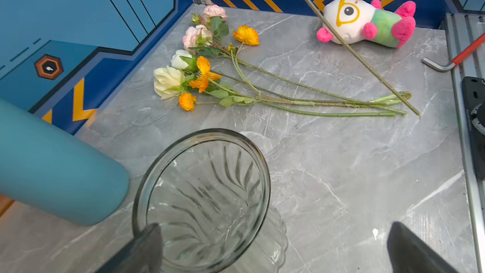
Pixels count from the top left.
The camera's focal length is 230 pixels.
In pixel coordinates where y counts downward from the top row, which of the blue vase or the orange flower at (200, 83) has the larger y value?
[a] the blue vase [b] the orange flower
a
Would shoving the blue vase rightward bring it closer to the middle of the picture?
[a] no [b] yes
b
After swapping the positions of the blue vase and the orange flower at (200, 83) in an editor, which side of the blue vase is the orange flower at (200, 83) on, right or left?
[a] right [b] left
b
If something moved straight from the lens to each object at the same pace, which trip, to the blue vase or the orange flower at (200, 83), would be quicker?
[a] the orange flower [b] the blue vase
b
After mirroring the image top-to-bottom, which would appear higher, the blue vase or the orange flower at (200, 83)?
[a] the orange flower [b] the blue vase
b
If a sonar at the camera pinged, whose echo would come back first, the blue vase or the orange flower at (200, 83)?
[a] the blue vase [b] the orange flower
a
